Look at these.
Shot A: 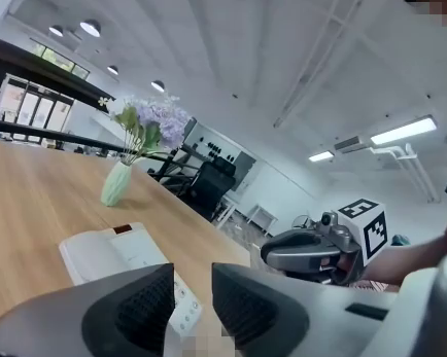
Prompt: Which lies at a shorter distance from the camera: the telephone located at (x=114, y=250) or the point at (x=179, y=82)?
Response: the telephone located at (x=114, y=250)

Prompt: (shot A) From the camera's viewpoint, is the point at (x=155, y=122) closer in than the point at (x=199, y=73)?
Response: yes

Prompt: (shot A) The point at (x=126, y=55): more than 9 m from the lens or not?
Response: no

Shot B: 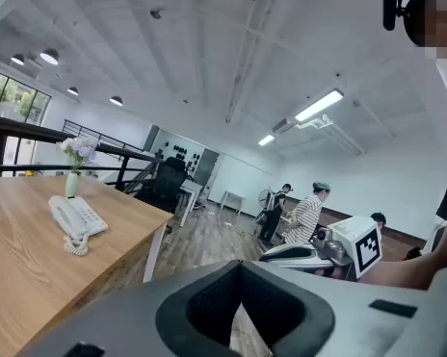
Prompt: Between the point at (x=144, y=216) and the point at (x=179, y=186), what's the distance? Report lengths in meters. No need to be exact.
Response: 1.6 m

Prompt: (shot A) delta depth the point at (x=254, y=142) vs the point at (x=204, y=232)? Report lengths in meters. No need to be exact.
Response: 4.9 m

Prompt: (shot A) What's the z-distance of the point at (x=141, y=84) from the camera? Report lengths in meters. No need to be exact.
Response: 5.3 m

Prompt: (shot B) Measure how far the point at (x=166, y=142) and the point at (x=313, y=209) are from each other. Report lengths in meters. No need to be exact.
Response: 6.1 m

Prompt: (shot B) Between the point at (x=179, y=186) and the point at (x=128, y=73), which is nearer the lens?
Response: the point at (x=179, y=186)

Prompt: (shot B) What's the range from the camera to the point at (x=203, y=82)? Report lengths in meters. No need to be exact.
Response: 4.0 m

